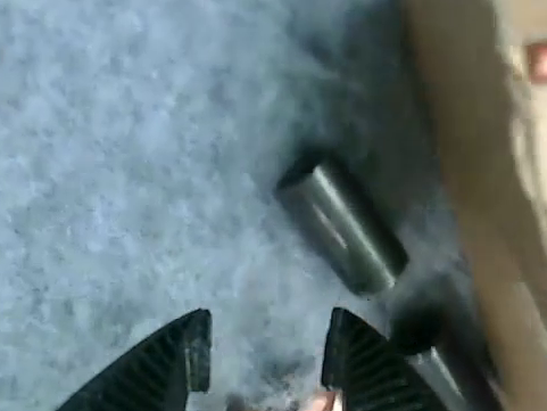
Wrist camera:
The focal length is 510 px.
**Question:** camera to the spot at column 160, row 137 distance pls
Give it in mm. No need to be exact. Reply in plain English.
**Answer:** 128 mm.

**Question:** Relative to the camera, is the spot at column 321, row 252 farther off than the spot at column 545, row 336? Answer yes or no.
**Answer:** Yes.

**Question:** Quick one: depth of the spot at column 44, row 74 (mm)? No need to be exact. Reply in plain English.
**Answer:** 122 mm.

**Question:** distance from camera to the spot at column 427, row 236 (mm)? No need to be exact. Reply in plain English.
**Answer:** Close to 142 mm.

